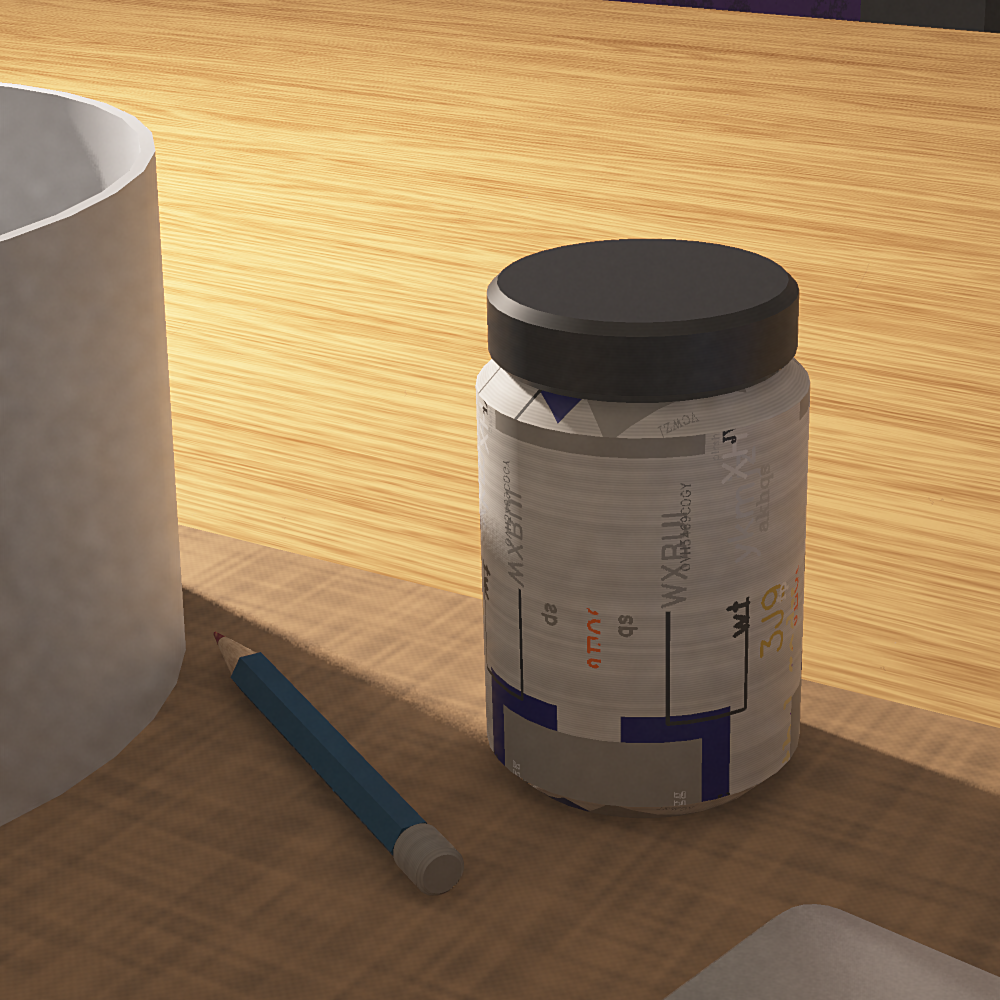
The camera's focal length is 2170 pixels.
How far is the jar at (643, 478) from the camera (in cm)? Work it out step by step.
Real size ≈ 11.2 cm
Edges: (643, 239), (643, 817)
Size in the image = 817 - 239 = 578 px
Depth = focal length * real size / size in the image = 2170 * 11.2 / 578 = 42.0 cm
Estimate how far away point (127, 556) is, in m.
0.442
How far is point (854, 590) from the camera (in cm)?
51.5
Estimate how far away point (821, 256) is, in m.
0.776
